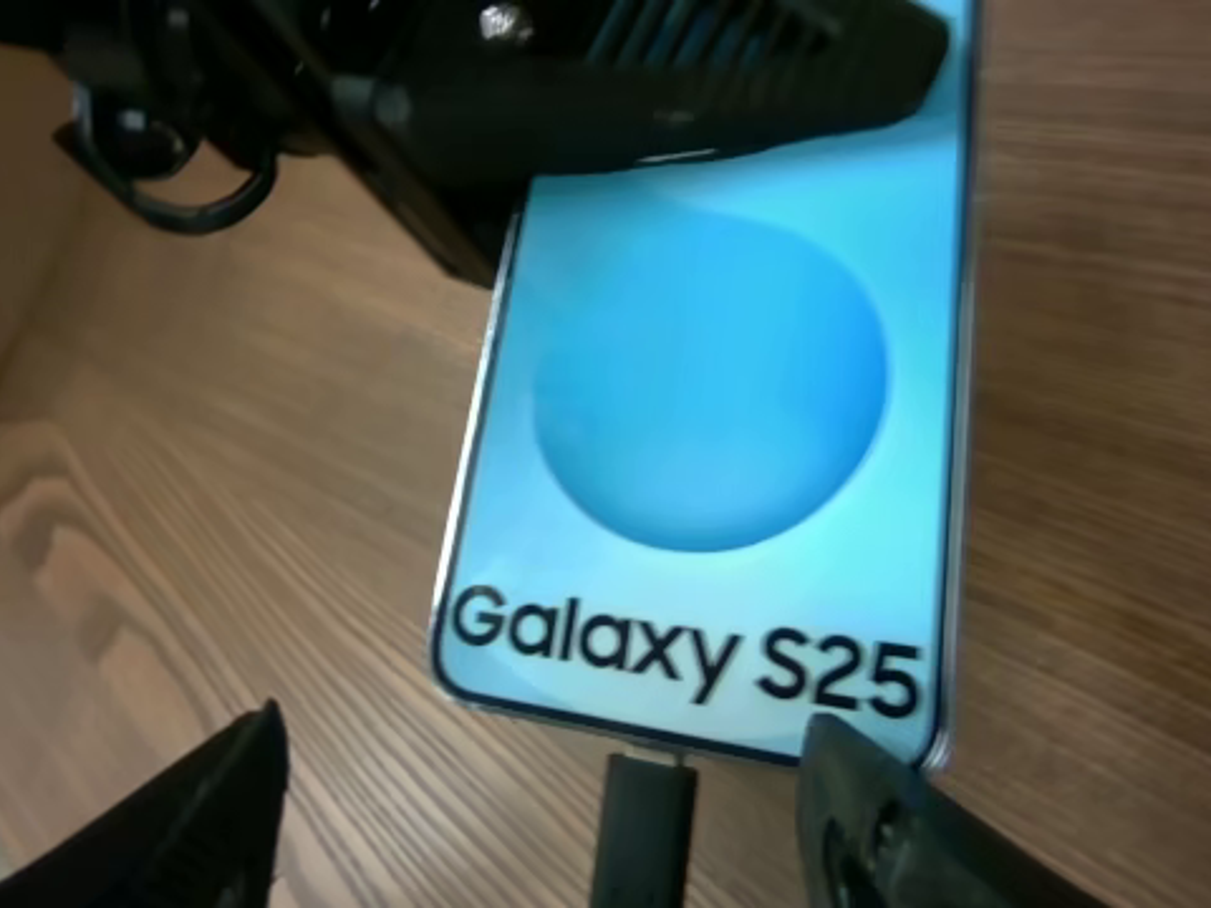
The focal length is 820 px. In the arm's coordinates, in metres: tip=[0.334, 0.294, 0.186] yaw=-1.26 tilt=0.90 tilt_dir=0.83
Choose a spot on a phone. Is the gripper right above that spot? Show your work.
Phone: pixel (700, 581)
Where the gripper would land: (599, 748)
Error right in the picture ≈ 0.014 m
Error up in the picture ≈ 0.021 m
Picture right, in the arm's axes = (cos(yaw), sin(yaw)) = (cos(-1.26), sin(-1.26)) = (0.306, -0.952)
Picture up, in the arm's axes = (-sin(yaw), cos(yaw)) = (0.952, 0.306)
Move = error right · picture right + error up · picture up = 0.014 · (0.306, -0.952) + 0.021 · (0.952, 0.306) = (0.024, -0.007) m
New position = tip + move = (0.334, 0.294) + (0.024, -0.007) = (0.358, 0.287) m
Length of the move = √(0.024² + (-0.007)²) = 0.025 m
Lined up (within 0.02 m)? 0.025 ≥ 0.02, so no
